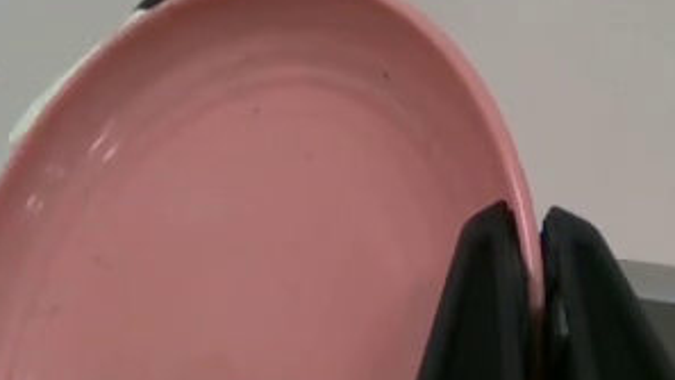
estimated depth of point 528,69 (cm): 46.7
measured depth of point 151,119 (cm): 18.6
estimated 3D distance, point 532,26 to point 567,308 (cm): 44.3
